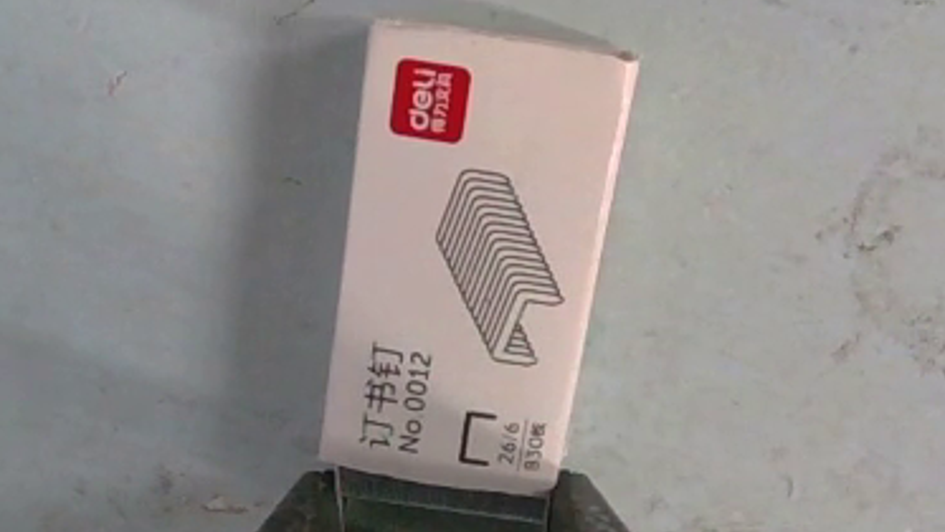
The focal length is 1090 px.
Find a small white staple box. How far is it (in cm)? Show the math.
Position in the image: (490, 247)
Endpoints: (441, 486), (505, 37)
Size in the image = sqrt((505 - 441)**2 + (486 - 37)**2) = 454 px
Actual size ~ 5.4 cm
Distance from the camera = focal length * actual size / size in the image = 1090 * 5.4 / 454 = 13.0 cm
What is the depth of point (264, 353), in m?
0.149
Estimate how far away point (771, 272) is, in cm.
14.2
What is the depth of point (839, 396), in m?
0.146
